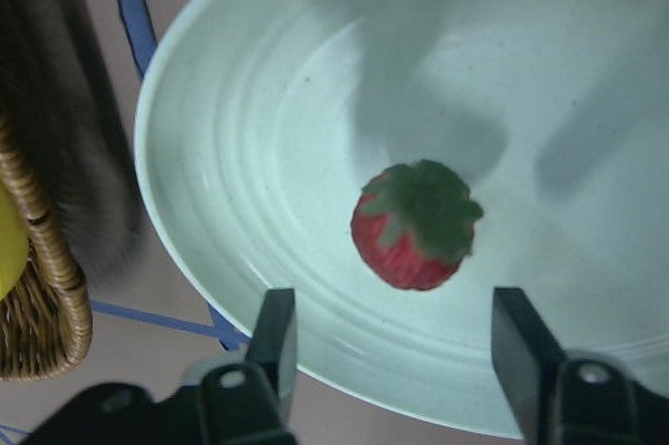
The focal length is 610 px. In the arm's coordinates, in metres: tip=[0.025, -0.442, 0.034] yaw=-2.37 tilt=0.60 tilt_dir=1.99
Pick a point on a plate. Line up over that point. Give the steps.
Plate: at (533, 26)
Spot straight below the gripper: (401, 290)
Gap right in the image ~ 0.022 m
Gap up in the image ~ 0.072 m
Image right, in the arm's axes = (cos(yaw), sin(yaw)) = (cos(-2.37), sin(-2.37)) = (-0.717, -0.697)
Image up, in the arm's axes = (-sin(yaw), cos(yaw)) = (0.697, -0.717)
Move = gap right * image right + gap up * image up = 0.022 * (-0.717, -0.697) + 0.072 * (0.697, -0.717) = (0.034, -0.067) m
Target = tip + move = (0.025, -0.442) + (0.034, -0.067) = (0.059, -0.509) m
Length of the move = sqrt(0.034**2 + (-0.067)**2) = 0.075 m
Lined up to begin with (within 0.02 m)? 0.075 >= 0.02, so no
